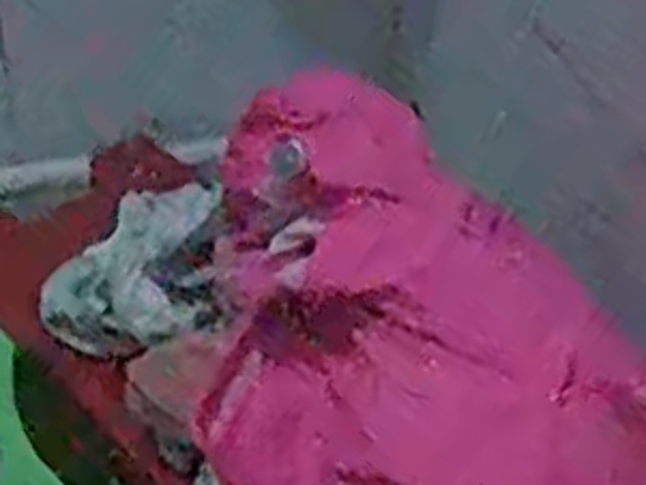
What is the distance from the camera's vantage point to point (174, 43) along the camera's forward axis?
0.990 metres

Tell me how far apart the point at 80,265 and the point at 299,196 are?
0.202m

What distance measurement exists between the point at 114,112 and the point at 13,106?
78mm

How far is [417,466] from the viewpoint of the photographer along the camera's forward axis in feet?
2.051

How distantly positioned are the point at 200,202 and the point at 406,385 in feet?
0.625

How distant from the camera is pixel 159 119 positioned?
1.013 m

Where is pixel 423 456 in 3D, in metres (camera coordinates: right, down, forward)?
(0.046, 0.100, 0.625)

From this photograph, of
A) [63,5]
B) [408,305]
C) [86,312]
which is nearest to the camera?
[408,305]

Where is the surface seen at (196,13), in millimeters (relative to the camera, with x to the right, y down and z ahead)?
(-94, -170, 979)

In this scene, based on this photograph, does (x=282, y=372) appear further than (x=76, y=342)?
No

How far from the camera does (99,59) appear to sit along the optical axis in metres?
0.976

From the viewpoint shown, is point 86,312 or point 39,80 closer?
point 86,312

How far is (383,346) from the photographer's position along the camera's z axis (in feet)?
2.026

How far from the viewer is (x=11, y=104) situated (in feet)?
3.201

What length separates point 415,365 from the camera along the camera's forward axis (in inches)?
24.29

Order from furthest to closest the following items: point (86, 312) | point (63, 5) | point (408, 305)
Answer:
point (63, 5)
point (86, 312)
point (408, 305)

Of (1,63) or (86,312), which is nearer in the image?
(86,312)

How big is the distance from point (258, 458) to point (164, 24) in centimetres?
44.2

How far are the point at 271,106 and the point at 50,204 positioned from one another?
38.3cm

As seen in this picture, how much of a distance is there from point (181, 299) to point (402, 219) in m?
0.181

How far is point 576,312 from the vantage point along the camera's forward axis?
0.633m

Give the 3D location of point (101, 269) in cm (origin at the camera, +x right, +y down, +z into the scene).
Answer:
(-13.0, 1.6, 76.7)

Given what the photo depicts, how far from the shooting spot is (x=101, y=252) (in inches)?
30.38
